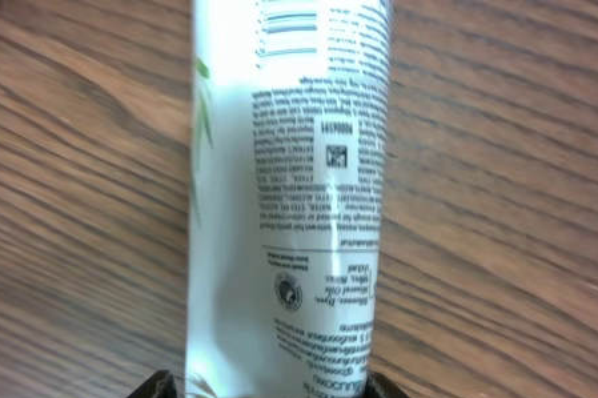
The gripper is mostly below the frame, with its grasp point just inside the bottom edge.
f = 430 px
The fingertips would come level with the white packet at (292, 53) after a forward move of 0.8 inches.
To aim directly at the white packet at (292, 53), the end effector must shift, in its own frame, up.
